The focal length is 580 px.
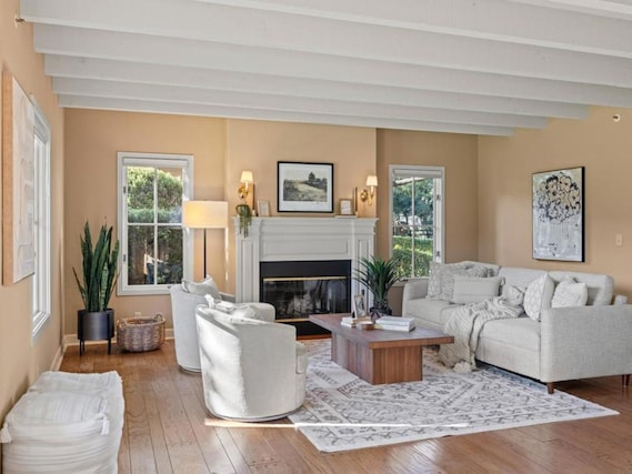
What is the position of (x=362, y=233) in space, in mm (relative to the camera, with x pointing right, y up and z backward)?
(559, 40, -6965)

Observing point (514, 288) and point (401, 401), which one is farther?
point (514, 288)

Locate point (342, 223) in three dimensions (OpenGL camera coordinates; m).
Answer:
(0.31, 0.16, -6.85)

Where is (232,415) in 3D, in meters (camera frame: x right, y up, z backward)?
(-0.53, -1.13, -3.67)

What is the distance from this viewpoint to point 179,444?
331cm

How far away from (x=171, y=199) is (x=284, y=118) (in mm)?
1685

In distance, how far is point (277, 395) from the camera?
3.69 metres

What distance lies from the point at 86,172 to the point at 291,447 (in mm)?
4288

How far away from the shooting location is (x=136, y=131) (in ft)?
21.2

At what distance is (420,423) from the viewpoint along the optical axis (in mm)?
3637

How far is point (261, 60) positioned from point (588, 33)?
84.6 inches

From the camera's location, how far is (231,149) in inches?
257

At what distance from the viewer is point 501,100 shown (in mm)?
5555

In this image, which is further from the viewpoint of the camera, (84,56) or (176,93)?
(176,93)

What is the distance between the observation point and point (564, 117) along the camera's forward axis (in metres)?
5.88

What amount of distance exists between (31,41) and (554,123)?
17.3ft

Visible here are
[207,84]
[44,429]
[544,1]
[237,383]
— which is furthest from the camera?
[207,84]

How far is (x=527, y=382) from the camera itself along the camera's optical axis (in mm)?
4617

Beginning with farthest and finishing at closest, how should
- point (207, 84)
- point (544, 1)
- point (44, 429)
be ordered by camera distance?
point (207, 84), point (544, 1), point (44, 429)

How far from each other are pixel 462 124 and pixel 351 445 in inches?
171

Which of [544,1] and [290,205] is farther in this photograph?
[290,205]

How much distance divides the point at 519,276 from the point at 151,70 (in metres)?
3.86

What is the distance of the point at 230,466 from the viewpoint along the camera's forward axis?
2997mm
